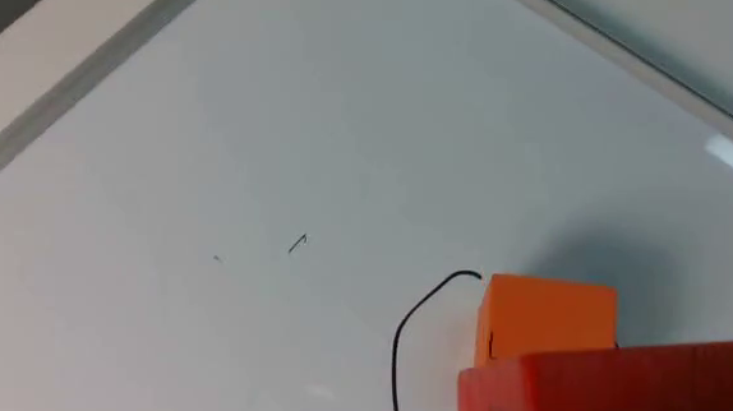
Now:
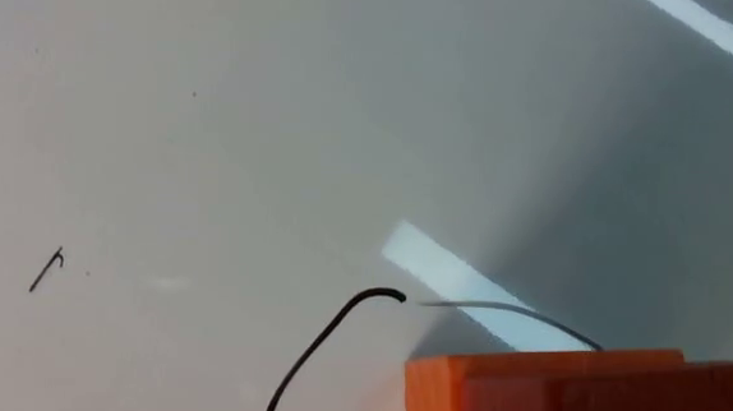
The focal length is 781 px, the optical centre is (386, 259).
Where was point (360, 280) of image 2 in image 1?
[457, 266]
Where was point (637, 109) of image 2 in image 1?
[630, 191]
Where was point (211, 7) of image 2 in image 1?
[393, 124]
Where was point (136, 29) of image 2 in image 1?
[354, 133]
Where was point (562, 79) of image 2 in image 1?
[585, 172]
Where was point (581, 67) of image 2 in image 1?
[597, 166]
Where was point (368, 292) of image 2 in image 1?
[460, 272]
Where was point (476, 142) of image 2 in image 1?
[531, 200]
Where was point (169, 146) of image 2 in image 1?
[364, 189]
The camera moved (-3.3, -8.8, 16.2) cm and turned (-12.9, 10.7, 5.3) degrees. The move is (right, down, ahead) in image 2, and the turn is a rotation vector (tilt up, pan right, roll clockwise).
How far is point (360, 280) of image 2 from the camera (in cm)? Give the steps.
In image 1: (457, 266)
Lens distortion: small
With the camera's turn undone = (457, 266) rotated by (12.9, -10.7, -5.3) degrees = (302, 87)
Shift in y = 87 − 280 = -193 px
Pixels from centre = 87 − 259 = -172 px
Depth = (focal length × move down − pixels from centre × move ahead) / shift = (781 × (-8.8) − (-172) × 16.2) / (-193) = (-6872.8 − (-2786.4)) / (-193) = -4086.4 / (-193) = 21.2 cm
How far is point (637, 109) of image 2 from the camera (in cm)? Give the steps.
In image 1: (630, 191)
Lens distortion: small
With the camera's turn undone = (630, 191) rotated by (12.9, -10.7, -5.3) degrees = (469, -3)
Shift in x = 469 − 637 = -168 px
Pixels from centre = 469 − 386 = 83 px
Depth = (focal length × move right − pixels from centre × move ahead) / shift = (781 × (-3.3) − 83 × 16.2) / (-168) = (-2577.3 − 1344.6) / (-168) = -3921.9 / (-168) = 23.3 cm
